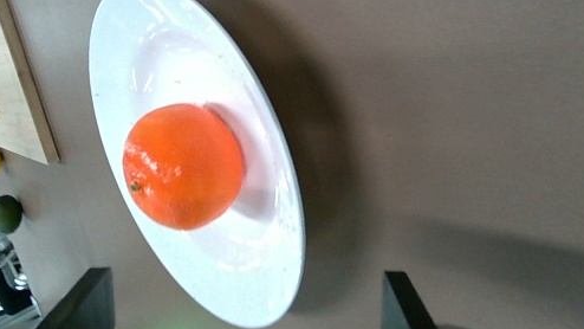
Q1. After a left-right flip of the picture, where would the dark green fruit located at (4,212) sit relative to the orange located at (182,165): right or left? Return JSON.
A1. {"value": "right"}

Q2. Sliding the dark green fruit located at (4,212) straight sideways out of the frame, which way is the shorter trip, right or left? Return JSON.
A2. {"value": "left"}

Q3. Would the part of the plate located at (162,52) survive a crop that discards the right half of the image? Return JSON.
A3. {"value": "yes"}

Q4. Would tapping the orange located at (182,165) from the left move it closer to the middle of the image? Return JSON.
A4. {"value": "yes"}

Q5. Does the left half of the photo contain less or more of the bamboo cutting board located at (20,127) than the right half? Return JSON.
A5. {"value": "more"}

